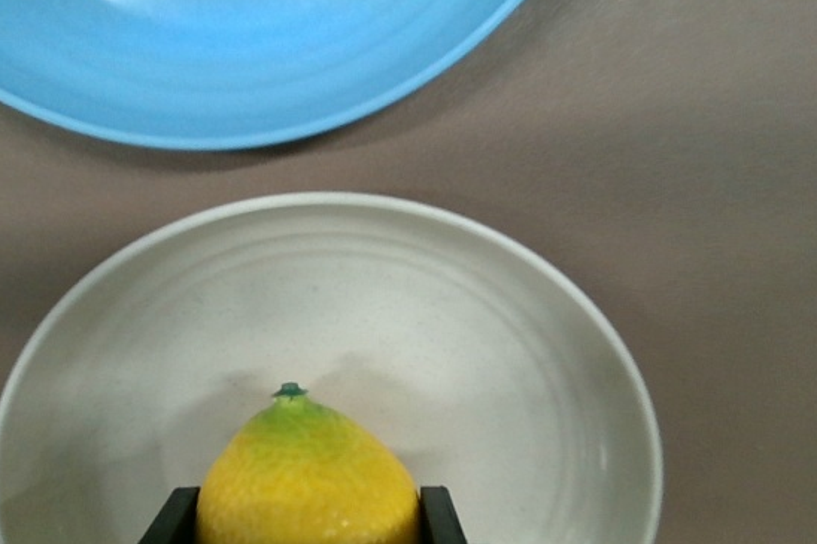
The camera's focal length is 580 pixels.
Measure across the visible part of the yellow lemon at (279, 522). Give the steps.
Real span ≈ 5.3 cm
Opposite edges: (197, 522), (418, 522)
Apparent span = 418 - 197 = 221 px
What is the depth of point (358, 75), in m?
0.131
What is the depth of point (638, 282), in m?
0.171
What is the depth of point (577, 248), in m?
0.167
